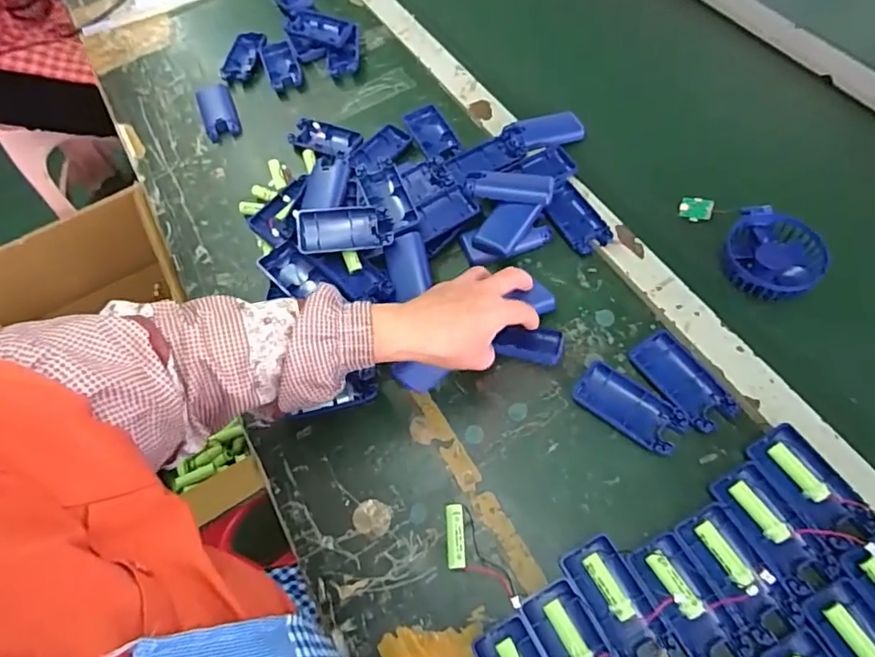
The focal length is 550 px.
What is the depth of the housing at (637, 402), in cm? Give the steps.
Endpoints: (576, 383), (673, 448)
Physical span ~ 10.2 cm
Apparent span = sqrt((673 - 576)**2 + (448 - 383)**2) = 117 px
Distance from the camera = focal length * physical span / apparent span = 550 * 10.2 / 117 = 47.9 cm
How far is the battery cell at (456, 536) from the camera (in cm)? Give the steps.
Endpoints: (454, 503), (457, 569)
Physical span ~ 5.4 cm
Apparent span = sqrt((457 - 454)**2 + (569 - 503)**2) = 66 px
Distance from the camera = focal length * physical span / apparent span = 550 * 5.4 / 66 = 45.0 cm
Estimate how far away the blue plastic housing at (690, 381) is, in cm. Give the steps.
Endpoints: (651, 336), (733, 417)
Physical span ~ 10.1 cm
Apparent span = sqrt((733 - 651)**2 + (417 - 336)**2) = 115 px
Distance from the camera = focal length * physical span / apparent span = 550 * 10.1 / 115 = 48.3 cm
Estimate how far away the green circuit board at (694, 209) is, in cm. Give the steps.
Endpoints: (678, 209), (713, 209)
Physical span ~ 3.7 cm
Apparent span = 713 - 678 = 35 px
Distance from the camera = focal length * physical span / apparent span = 550 * 3.7 / 35 = 58.1 cm
